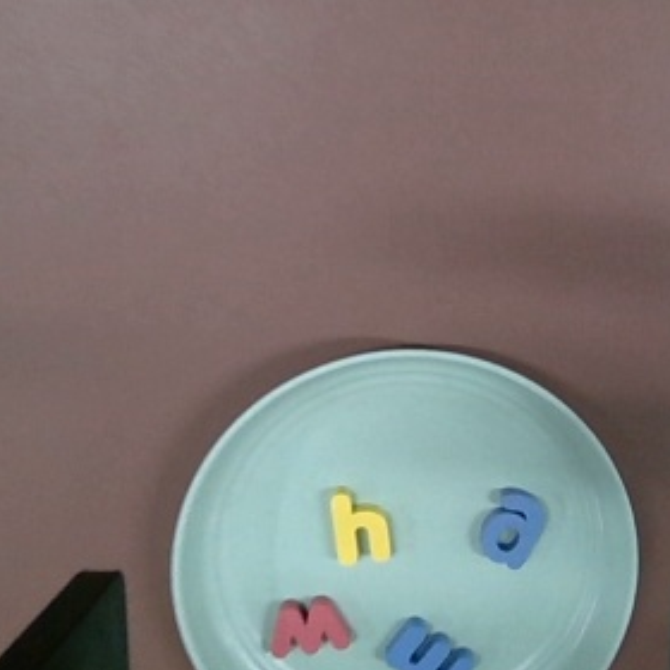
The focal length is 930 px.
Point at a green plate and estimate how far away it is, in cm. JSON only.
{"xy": [422, 431], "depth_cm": 41.1}
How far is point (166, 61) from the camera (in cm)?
38.2
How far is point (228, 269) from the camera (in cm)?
39.7
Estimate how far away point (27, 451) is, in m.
0.402
